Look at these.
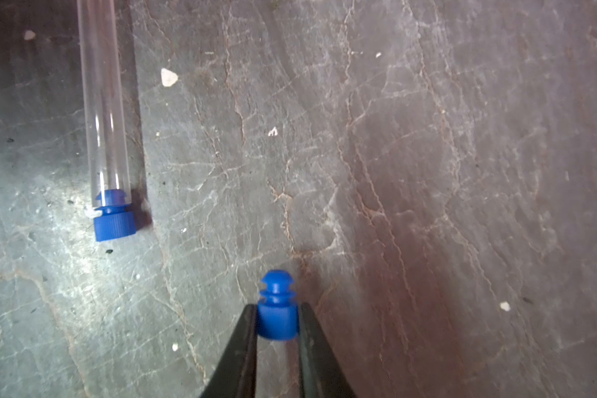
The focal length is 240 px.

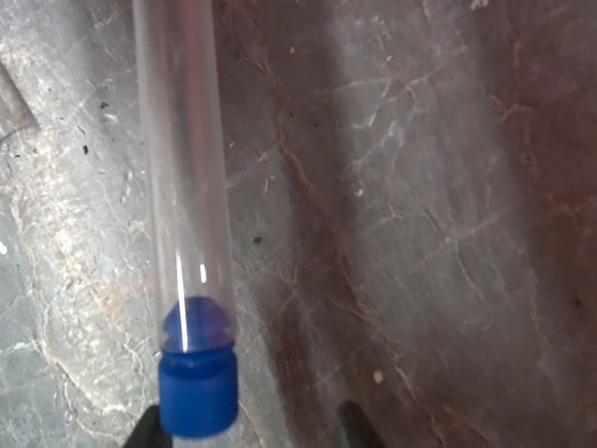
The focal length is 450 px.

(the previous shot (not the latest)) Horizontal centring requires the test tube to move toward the right.
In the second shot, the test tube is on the left.
